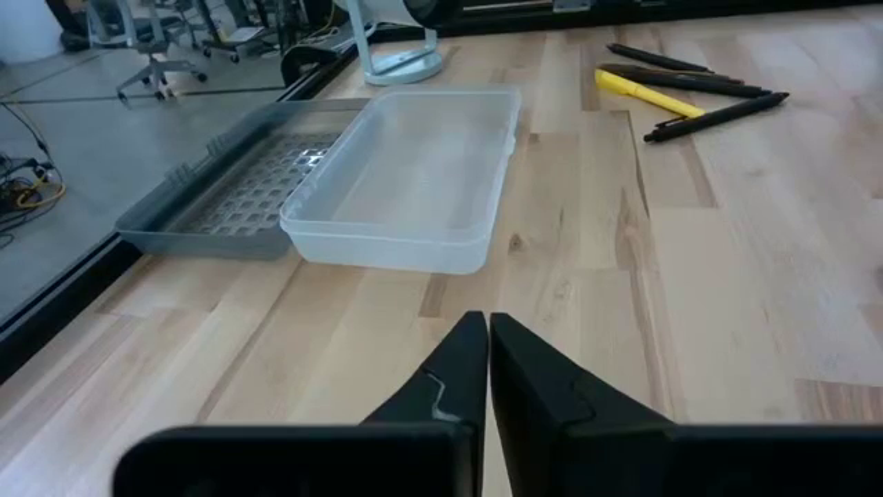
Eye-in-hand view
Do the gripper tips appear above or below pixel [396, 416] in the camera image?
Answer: In the camera image, the gripper tips are above pixel [396, 416].
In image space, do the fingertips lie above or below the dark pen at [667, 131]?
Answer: The fingertips appear below the dark pen at [667, 131] in the camera image.
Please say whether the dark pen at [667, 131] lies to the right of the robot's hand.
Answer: yes
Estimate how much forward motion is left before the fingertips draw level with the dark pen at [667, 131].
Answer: Still 20.2 centimetres.
